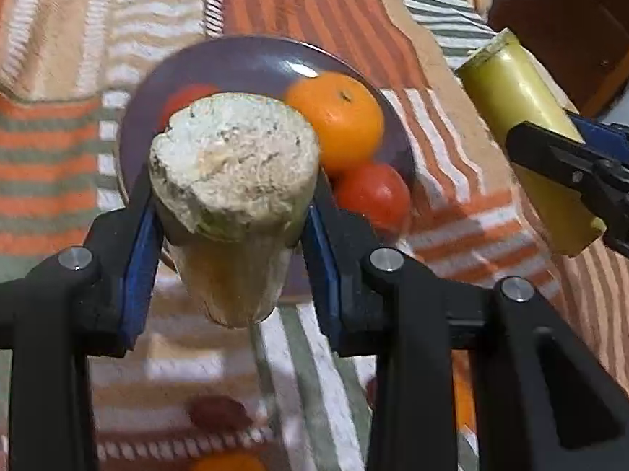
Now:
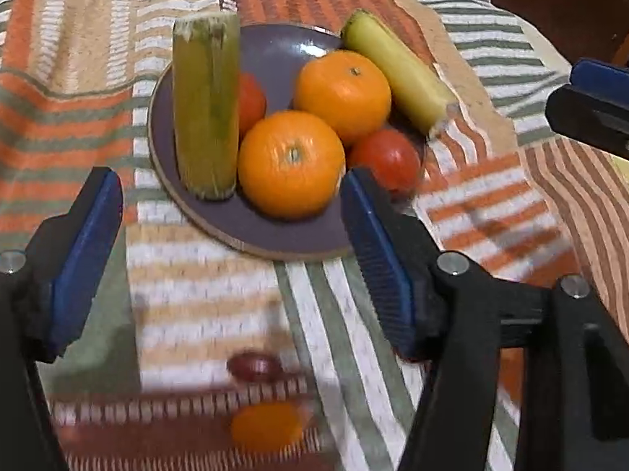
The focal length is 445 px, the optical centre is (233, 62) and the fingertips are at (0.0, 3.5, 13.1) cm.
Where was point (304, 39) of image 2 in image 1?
[292, 55]
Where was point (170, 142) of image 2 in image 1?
[140, 162]
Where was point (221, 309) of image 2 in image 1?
[183, 349]
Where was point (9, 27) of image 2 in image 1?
out of view
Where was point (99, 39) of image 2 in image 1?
[72, 41]
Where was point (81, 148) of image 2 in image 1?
[43, 161]
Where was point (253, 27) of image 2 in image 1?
[237, 39]
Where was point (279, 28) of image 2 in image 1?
[266, 41]
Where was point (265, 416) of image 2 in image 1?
[227, 466]
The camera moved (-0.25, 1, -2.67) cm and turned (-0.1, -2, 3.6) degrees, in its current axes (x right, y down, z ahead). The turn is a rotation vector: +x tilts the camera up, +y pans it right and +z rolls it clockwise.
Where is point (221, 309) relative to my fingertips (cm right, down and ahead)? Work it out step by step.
In image 1: (183, 349)
Lens distortion: too large to triangulate
Estimated depth ≈ 21.8 cm
Right of the camera ≈ -0.7 cm
Down from the camera ≈ 13.6 cm
From the fingertips = (right, down, depth) − fingertips = (-0.7, 13.6, 21.8) − (0.0, 3.5, 13.1) = (-0.7, 10.1, 8.7) cm
Would closing now pinch that exact spot? no
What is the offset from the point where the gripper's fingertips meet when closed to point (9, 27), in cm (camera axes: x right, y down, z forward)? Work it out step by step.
In image 1: out of view, so can't triangulate
Estimated depth ≈ 30.4 cm
Right of the camera ≈ -16.9 cm
Down from the camera ≈ -2.6 cm
From the fingertips = (right, down, depth) − fingertips = (-16.9, -2.6, 30.4) − (0.0, 3.5, 13.1) = (-16.9, -6.1, 17.3) cm
Would closing now pinch that exact spot? no
